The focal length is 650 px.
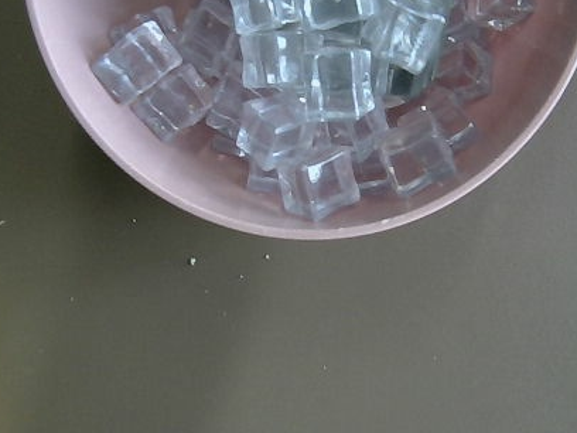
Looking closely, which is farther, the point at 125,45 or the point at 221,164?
the point at 221,164

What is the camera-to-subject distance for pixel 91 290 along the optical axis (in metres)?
0.335

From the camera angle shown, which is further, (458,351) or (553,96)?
(458,351)

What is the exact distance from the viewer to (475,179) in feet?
0.724

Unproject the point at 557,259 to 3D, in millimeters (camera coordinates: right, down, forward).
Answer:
(132, 21, 314)

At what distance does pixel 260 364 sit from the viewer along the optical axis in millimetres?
329

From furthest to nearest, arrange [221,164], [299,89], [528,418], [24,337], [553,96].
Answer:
[24,337]
[528,418]
[221,164]
[299,89]
[553,96]

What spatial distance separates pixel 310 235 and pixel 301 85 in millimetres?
55

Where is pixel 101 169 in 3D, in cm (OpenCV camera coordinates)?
(-9.3, -2.4, 33.2)

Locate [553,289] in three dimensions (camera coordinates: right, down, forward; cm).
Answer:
(13.0, 3.6, 31.4)

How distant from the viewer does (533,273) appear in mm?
315

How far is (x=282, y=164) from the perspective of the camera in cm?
24.7

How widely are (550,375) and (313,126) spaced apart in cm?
18.0

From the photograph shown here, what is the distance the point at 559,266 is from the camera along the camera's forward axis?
31.4 centimetres

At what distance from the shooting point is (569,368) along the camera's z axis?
31.5cm

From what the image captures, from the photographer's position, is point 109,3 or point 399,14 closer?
point 399,14

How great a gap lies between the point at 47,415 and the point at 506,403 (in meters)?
0.232

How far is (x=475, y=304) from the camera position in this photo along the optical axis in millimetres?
318

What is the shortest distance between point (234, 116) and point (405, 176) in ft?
0.241

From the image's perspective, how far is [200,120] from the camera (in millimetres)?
279

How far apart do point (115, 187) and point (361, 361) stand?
0.150 metres

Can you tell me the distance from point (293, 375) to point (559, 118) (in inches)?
7.15

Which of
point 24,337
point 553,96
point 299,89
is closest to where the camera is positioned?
point 553,96
